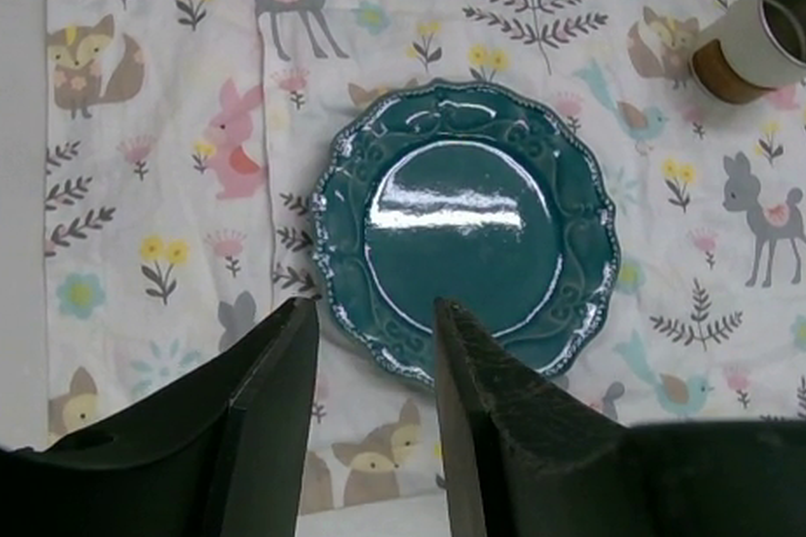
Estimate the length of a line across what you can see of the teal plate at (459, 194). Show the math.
Physical size ~ 19.7 cm
Opposite edges: (317, 241), (612, 219)
Size in the image = sqrt((612 - 317)**2 + (241 - 219)**2) = 296 px
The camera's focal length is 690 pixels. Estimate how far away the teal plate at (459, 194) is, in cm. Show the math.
Distance from the camera = focal length * physical size / size in the image = 690 * 19.7 / 296 = 45.9 cm
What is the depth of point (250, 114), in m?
0.430
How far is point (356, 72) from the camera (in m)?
0.450
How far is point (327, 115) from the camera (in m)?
0.440
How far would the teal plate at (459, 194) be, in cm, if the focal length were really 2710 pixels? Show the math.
Distance from the camera = focal length * physical size / size in the image = 2710 * 19.7 / 296 = 180.4 cm
